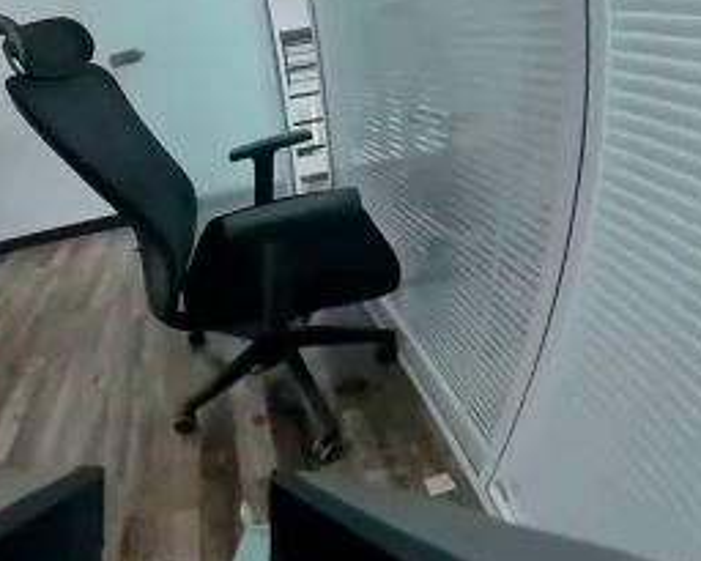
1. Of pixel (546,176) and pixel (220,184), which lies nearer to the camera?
Pixel (546,176).
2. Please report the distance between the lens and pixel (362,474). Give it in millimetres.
979 mm.
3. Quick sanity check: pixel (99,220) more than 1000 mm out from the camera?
Yep.
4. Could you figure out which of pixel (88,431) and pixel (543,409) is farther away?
Pixel (88,431).
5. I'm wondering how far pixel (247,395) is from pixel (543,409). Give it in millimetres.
791 mm.
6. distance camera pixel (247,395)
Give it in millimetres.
1186 mm.
